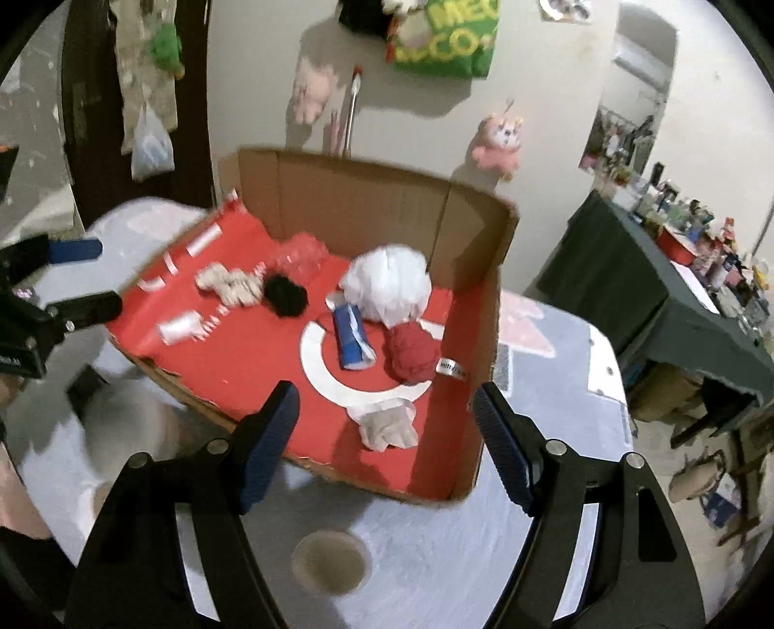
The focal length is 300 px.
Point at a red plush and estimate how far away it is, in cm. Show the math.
Pixel: (415, 352)
Edges: (390, 358), (440, 345)
Span in pixels = √((440 − 390)² + (358 − 345)²) = 52 px
True span ≈ 4.6 cm
Distance from the camera = focal length × true span ÷ span in pixels = 300 × 4.6 ÷ 52 = 26.5 cm
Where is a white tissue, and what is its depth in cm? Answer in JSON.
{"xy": [385, 422], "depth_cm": 22.0}
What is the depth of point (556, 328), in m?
0.350
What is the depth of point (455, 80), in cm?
81.8
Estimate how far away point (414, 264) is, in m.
0.300
